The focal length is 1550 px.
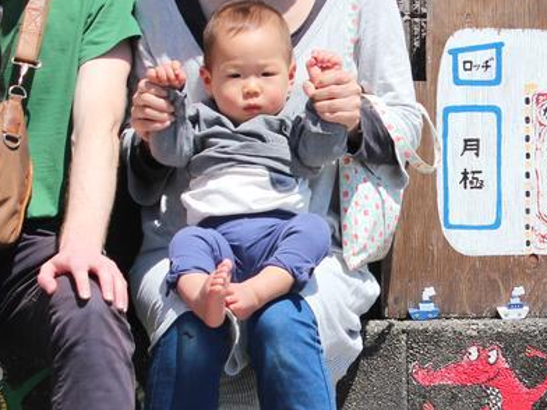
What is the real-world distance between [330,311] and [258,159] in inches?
15.1

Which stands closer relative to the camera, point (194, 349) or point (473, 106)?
point (194, 349)

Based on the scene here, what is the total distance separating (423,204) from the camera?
4.07 m

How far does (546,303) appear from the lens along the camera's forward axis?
13.5 feet

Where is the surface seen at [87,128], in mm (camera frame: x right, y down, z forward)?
(-426, -175, 3613)

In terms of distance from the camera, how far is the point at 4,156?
3.52 m

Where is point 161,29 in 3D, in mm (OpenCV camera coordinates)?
(-271, -426, 3804)

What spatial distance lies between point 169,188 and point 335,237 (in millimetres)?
412

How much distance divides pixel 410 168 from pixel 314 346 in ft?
2.57

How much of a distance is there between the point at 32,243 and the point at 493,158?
124 centimetres

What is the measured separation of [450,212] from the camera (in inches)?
161

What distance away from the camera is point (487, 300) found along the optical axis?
161 inches

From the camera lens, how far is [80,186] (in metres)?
3.56

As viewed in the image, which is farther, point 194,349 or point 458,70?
point 458,70

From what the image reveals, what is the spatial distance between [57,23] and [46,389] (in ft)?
3.13

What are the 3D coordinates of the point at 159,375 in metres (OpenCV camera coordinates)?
(-0.25, 0.38, 3.45)

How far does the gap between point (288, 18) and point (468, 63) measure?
559 mm

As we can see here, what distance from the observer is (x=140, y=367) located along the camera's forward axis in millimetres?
3917

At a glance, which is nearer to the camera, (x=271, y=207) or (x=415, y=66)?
(x=271, y=207)

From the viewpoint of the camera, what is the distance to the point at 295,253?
3420 millimetres

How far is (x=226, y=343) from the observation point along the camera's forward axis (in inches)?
135
